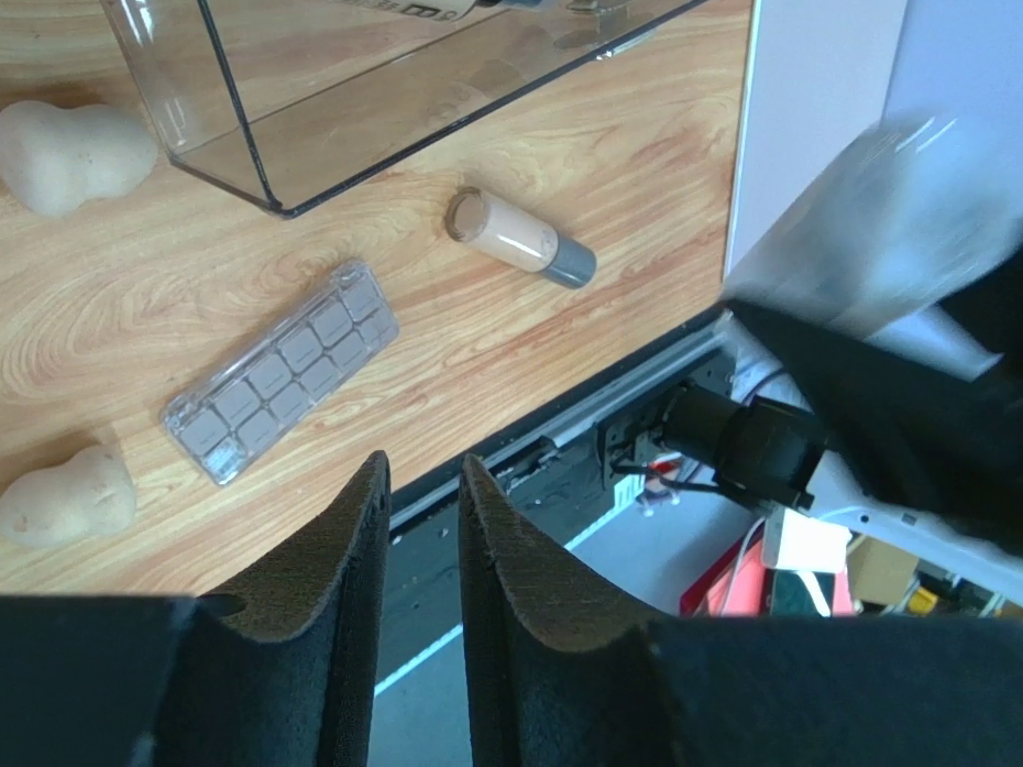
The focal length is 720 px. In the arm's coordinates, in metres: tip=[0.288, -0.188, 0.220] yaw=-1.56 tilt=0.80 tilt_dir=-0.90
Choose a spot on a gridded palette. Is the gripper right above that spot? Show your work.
Gridded palette: at (228, 418)
Where the gripper would land: (110, 261)
Offset right in the picture ≈ 0.040 m
Offset up in the picture ≈ -0.083 m
Picture right, in the arm's axes = (cos(yaw), sin(yaw)) = (cos(-1.56), sin(-1.56)) = (0.011, -1.000)
Picture up, in the arm's axes = (-sin(yaw), cos(yaw)) = (1.000, 0.011)
Move = offset right * picture right + offset up * picture up = 0.040 * (0.011, -1.000) + (-0.083) * (1.000, 0.011) = (-0.083, -0.041) m
New position = tip + move = (0.288, -0.188) + (-0.083, -0.041) = (0.205, -0.229) m
Length of the move = sqrt((-0.083)^2 + (-0.041)^2) = 0.093 m
Lined up (within 0.02 m)? 0.093 >= 0.02, so no
